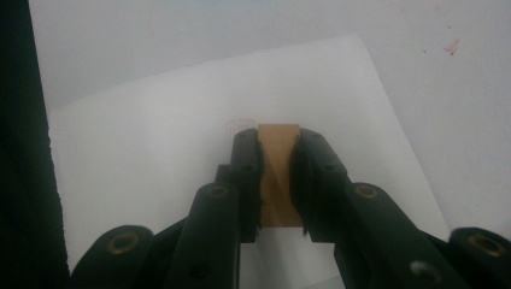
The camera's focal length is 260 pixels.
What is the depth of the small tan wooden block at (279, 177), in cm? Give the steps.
Physical span: about 3.6 cm
Endpoints: (279, 124), (280, 226)
Span in the image = sqrt((280 - 279)^2 + (226 - 124)^2) = 102 px
Distance = focal length * physical span / span in the image = 260 * 3.6 / 102 = 9.2 cm
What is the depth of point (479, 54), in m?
0.134
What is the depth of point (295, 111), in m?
0.118
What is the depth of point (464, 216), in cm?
11.1
